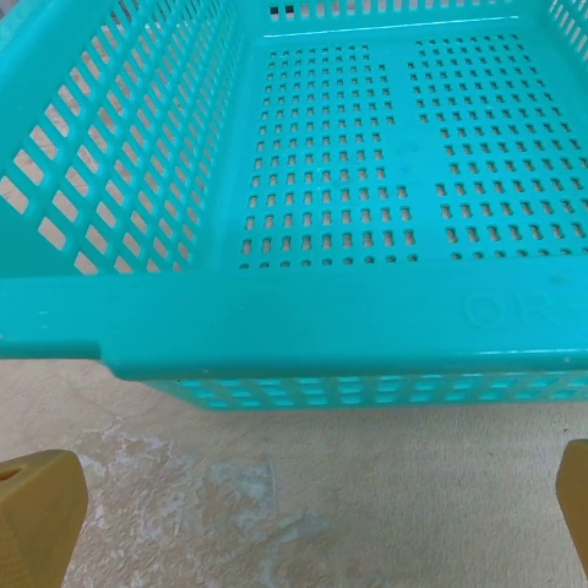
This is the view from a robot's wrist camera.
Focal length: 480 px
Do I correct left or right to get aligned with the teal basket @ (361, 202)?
Confirmed: right.
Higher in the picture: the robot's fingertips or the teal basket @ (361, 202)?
In the picture, the teal basket @ (361, 202) appears higher than the robot's fingertips.
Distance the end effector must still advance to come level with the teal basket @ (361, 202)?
Looks like 15.1 centimetres.
